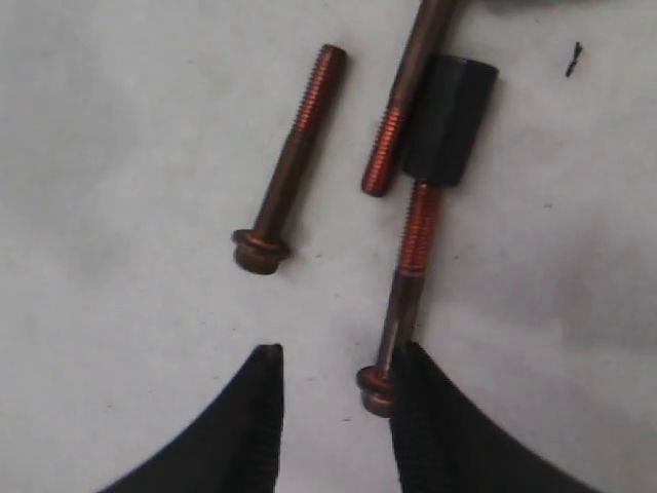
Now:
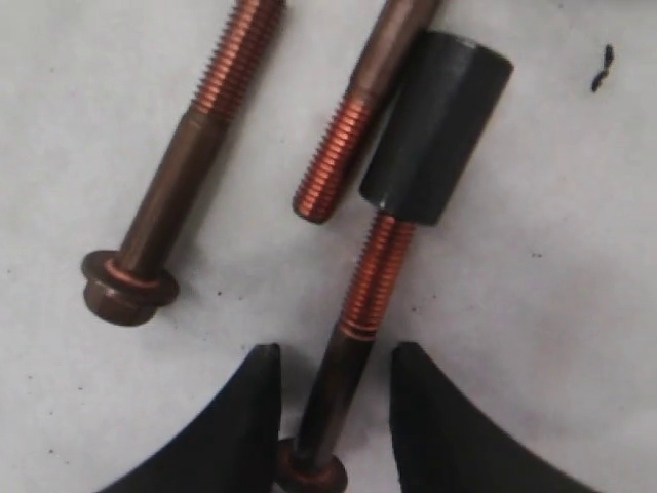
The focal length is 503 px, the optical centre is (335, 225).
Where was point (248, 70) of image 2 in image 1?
[325, 101]
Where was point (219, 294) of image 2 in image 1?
[318, 256]
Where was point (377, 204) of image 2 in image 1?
[413, 177]
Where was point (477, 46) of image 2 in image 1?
[468, 61]
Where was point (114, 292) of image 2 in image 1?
[252, 249]
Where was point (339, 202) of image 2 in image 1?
[394, 182]
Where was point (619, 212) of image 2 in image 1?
[610, 166]
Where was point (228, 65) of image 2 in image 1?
[313, 99]
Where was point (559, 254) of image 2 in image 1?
[567, 204]
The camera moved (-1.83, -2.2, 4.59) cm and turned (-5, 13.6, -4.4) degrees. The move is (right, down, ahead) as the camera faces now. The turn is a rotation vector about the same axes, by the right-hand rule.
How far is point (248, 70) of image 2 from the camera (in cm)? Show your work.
Match in image 1: (325, 101)
Lens distortion: small
Without the rotation = (325, 101) rotated by (5, -13.6, 4.4) degrees = (213, 43)
Disparity in x = 213 - 248 = -35 px
Pixels from centre = 213 - 335 = -122 px
Depth = (focal length * move right - pixels from centre * move ahead) / disparity = (503 * (-1.83) - (-122) * 4.59) / (-35) = (-920.49 - (-559.98)) / (-35) = -360.51 / (-35) = 10.3 cm
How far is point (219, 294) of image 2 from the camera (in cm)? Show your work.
Match in image 1: (318, 256)
Lens distortion: small
Without the rotation = (318, 256) rotated by (5, -13.6, 4.4) degrees = (195, 206)
Disparity in y = 206 - 294 = -88 px
Pixels from centre = 206 - 225 = -19 px
Depth = (focal length * move down - pixels from centre * move ahead) / disparity = (503 * (-2.2) - (-19) * 4.59) / (-88) = (-1106.6 - (-87.21)) / (-88) = -1019.39 / (-88) = 11.6 cm
